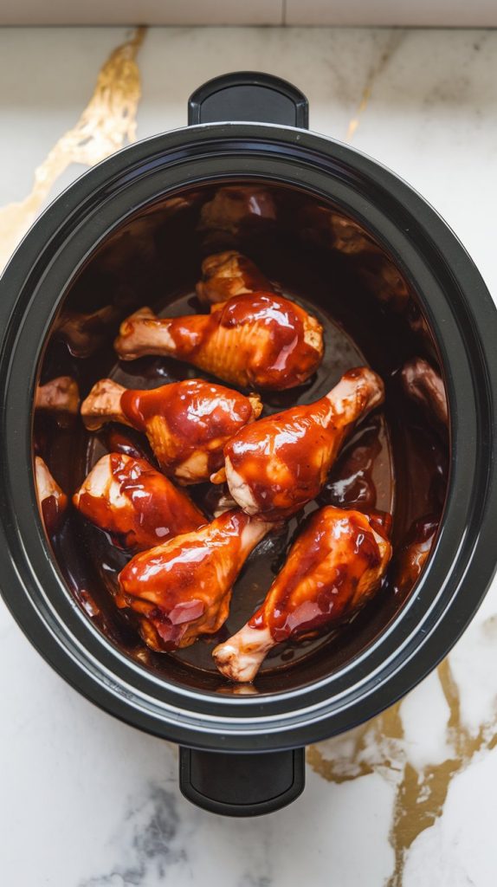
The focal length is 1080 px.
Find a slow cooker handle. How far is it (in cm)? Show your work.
Pixel: (242, 780)
Edge pixels: (180, 780), (305, 780)
Span in pixels = 305 − 180 = 125 px
Real span ≈ 7.3 cm
Distance from the camera = focal length × real span / span in pixels = 1080 × 7.3 / 125 = 63.1 cm
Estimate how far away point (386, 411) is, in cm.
74.1
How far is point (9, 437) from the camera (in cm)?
63.5
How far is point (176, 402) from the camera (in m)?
0.702
